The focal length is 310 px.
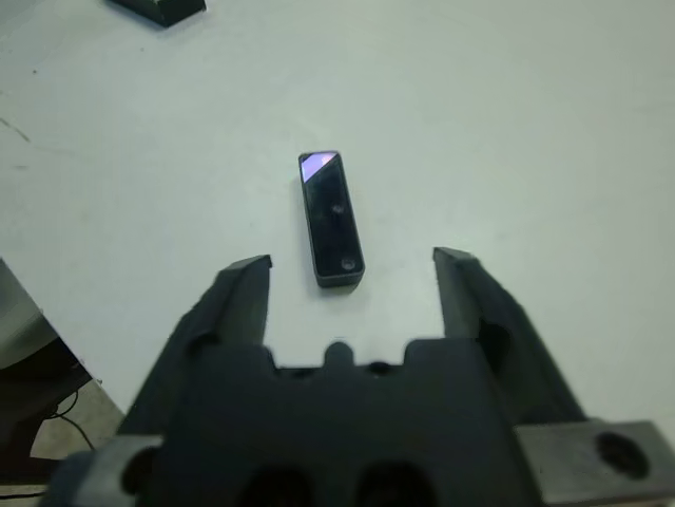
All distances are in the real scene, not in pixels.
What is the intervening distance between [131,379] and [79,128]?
0.189 metres

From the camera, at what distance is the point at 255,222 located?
0.662ft

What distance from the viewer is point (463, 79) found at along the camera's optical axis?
0.261 metres

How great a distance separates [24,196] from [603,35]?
51.5cm

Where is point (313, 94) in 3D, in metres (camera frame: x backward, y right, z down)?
(-0.251, -0.028, -0.141)

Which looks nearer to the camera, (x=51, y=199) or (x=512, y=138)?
(x=51, y=199)

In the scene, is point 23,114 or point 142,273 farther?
point 23,114

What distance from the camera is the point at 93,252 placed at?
18.8 cm

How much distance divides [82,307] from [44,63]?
228 millimetres

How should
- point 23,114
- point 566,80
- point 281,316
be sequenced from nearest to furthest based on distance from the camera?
point 281,316, point 23,114, point 566,80

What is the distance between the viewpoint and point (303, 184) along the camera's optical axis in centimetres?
19.5

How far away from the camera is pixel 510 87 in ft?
0.851

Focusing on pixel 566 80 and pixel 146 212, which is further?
pixel 566 80

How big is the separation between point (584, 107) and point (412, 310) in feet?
0.776

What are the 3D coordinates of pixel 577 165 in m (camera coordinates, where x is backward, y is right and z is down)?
(-0.233, 0.171, -0.079)

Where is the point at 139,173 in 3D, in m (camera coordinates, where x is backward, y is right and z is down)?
(-0.212, -0.141, -0.066)

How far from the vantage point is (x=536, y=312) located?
0.186 meters

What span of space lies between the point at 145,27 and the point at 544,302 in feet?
1.283

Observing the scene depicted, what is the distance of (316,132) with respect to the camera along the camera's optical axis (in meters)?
0.235

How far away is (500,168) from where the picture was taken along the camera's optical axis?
228mm

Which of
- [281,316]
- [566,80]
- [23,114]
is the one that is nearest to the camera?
[281,316]

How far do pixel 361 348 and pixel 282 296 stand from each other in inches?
2.15

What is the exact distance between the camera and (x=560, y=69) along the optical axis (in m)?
0.272
